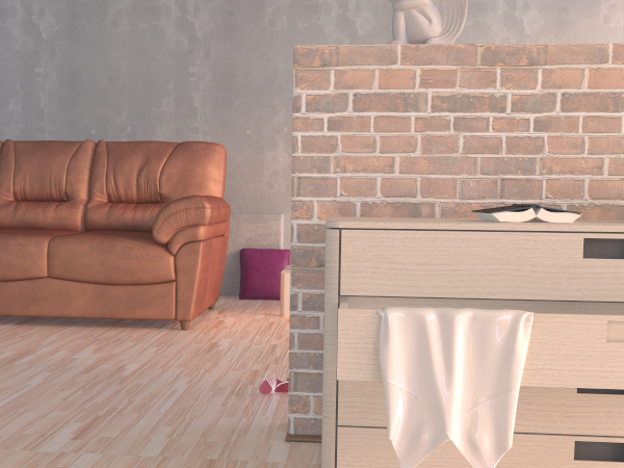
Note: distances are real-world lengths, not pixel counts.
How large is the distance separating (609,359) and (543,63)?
924 mm

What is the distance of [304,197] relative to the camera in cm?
245

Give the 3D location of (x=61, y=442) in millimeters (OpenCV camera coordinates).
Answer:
(-668, 557, 2406)

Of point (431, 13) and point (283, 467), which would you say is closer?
point (283, 467)

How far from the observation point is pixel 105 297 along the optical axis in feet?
14.5

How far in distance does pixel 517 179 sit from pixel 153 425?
121 cm

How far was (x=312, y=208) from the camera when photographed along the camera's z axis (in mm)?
2454

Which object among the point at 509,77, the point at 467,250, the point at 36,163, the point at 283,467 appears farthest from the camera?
the point at 36,163

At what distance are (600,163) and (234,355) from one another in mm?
1862

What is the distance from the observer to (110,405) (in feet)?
9.35

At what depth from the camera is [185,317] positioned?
14.5 feet

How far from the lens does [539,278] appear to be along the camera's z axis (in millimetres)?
1982

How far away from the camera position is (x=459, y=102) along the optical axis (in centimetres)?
242

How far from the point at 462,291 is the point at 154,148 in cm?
349

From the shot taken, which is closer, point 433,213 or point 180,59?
point 433,213

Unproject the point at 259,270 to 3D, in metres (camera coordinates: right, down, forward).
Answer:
(-0.33, 0.23, 5.81)

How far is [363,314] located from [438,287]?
267mm

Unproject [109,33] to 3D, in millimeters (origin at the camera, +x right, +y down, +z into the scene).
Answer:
(-1345, -1329, 6125)

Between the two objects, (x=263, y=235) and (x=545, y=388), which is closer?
(x=545, y=388)

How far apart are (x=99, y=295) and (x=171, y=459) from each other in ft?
7.45

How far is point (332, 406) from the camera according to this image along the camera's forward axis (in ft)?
6.61

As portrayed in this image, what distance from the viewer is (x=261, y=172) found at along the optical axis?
20.1 ft

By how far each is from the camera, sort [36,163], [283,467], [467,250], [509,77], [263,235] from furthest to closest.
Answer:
[263,235], [36,163], [509,77], [283,467], [467,250]
